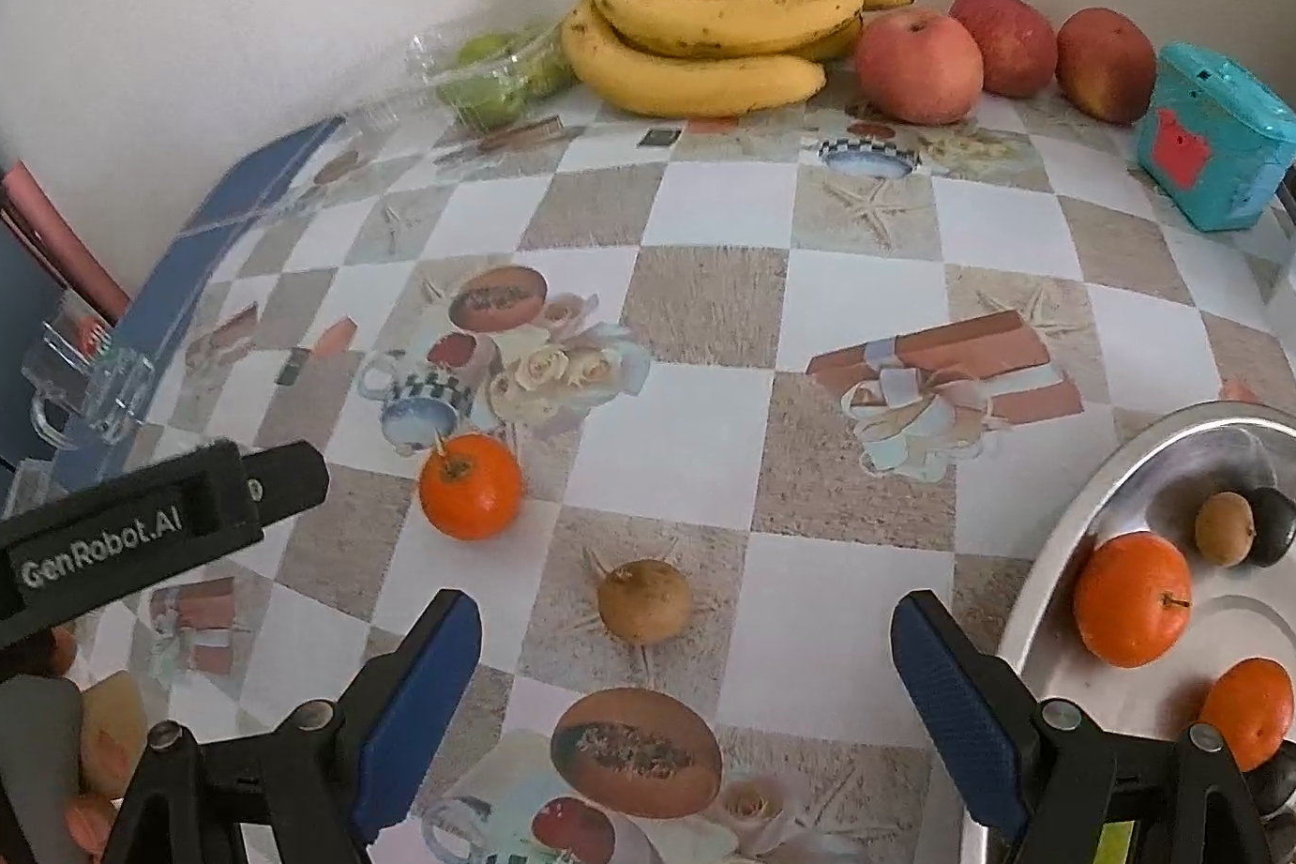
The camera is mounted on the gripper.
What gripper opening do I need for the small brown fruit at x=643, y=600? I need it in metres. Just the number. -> 0.028
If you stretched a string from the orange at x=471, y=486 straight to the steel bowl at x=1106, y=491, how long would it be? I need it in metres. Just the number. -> 0.193
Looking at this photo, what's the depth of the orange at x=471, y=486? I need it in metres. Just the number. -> 0.176
